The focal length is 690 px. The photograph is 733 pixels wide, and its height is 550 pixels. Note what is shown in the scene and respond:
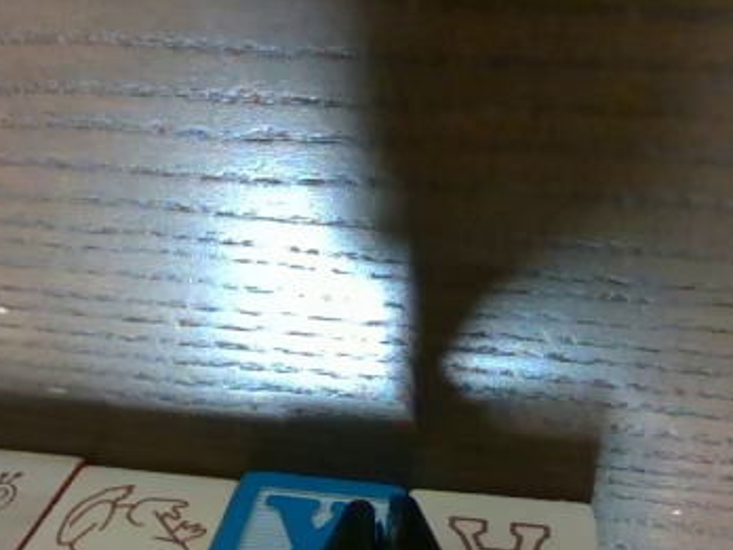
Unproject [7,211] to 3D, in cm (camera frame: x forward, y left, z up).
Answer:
(10.4, 5.4, 0.9)

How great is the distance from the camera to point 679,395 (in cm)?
9.9

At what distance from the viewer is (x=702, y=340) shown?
0.309ft

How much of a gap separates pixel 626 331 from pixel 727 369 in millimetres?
16

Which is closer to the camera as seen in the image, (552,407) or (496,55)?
(496,55)

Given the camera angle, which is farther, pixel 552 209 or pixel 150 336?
pixel 150 336

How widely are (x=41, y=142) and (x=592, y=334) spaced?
8.3cm

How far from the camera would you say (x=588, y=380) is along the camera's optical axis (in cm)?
10.0

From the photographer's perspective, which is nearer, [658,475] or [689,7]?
[689,7]

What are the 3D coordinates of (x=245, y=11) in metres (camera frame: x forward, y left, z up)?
(0.085, 0.015, 0.032)

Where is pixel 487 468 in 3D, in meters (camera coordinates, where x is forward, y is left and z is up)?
(0.111, -0.020, -0.032)

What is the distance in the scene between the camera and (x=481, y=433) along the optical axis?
10.8cm

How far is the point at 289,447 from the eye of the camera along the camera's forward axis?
0.381 ft

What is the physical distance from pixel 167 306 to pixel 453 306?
0.045m

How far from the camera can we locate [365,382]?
4.22 inches

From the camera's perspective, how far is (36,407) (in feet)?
0.399

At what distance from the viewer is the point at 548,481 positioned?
4.34 inches

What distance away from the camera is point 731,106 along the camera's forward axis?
0.264ft

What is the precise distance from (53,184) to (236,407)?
1.77 inches

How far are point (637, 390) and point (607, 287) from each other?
18 millimetres

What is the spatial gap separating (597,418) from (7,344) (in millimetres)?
98
